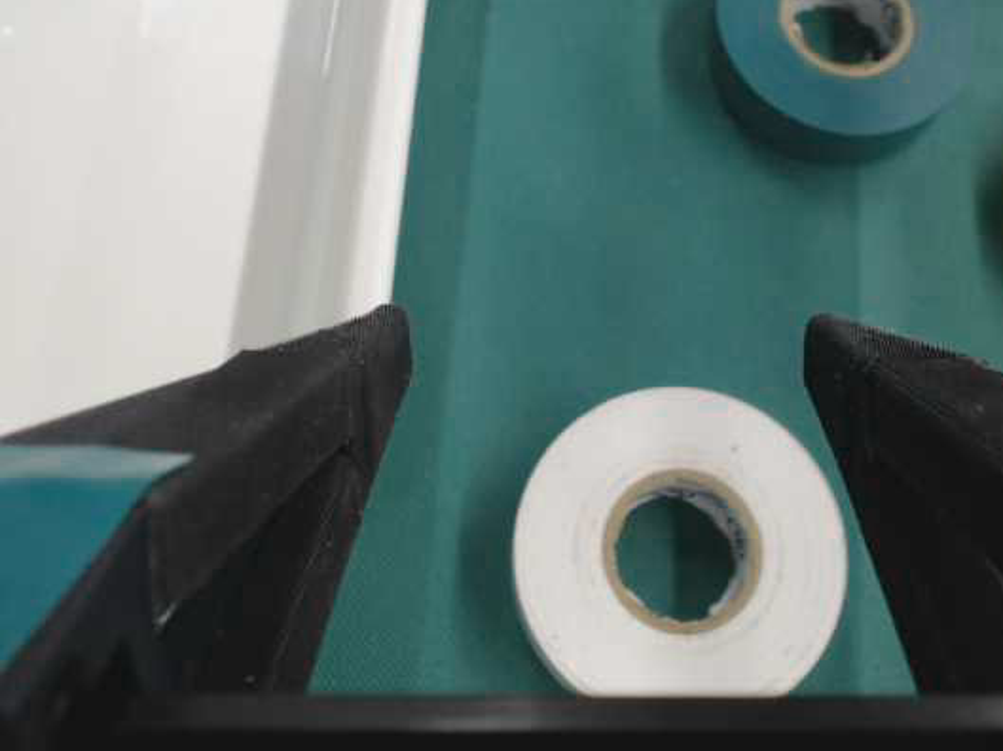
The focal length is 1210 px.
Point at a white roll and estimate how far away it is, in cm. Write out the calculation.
Pixel: (692, 446)
Opposite edges: (514, 542), (844, 542)
Size in the image = 844 - 514 = 330 px
Physical size ≈ 7.5 cm
Depth = focal length × physical size / size in the image = 1210 × 7.5 / 330 = 27.5 cm
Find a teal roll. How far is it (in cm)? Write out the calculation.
Pixel: (844, 19)
Opposite edges: (717, 36), (971, 36)
Size in the image = 971 - 717 = 254 px
Physical size ≈ 7.1 cm
Depth = focal length × physical size / size in the image = 1210 × 7.1 / 254 = 33.8 cm
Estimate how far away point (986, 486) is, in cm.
10.7
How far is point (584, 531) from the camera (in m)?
0.27
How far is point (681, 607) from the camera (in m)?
0.28
